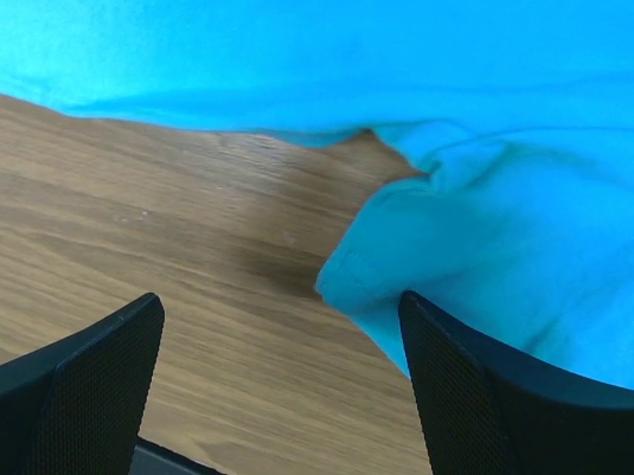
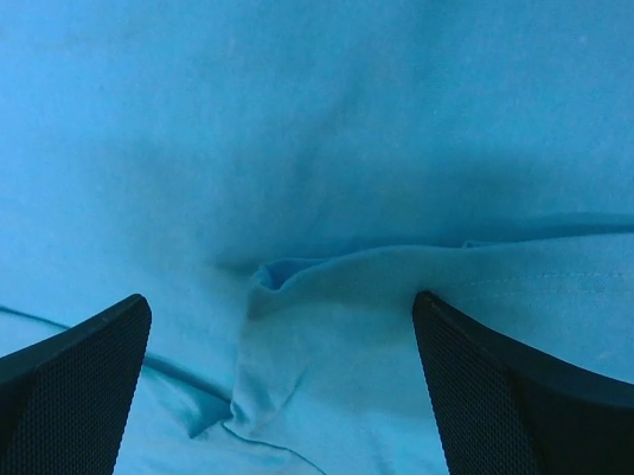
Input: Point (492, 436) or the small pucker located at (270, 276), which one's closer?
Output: The closer one is point (492, 436).
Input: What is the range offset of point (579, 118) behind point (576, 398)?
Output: by 4.9 centimetres
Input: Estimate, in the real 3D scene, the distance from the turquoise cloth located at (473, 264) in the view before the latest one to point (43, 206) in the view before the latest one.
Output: I get 16.7 centimetres.
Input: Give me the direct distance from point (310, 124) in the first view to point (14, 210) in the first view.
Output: About 14.3 centimetres apart.
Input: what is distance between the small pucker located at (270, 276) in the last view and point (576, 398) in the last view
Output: Just about 10.8 centimetres.
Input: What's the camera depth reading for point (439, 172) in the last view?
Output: Looks like 13.0 centimetres.
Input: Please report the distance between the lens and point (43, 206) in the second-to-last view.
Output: Estimated at 18.6 centimetres.
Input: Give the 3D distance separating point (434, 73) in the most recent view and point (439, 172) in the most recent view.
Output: That's roughly 2.6 centimetres.
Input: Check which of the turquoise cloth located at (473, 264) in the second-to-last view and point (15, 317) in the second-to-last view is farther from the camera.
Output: Point (15, 317) in the second-to-last view is more distant.
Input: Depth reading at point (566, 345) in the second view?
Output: Roughly 14.2 centimetres.
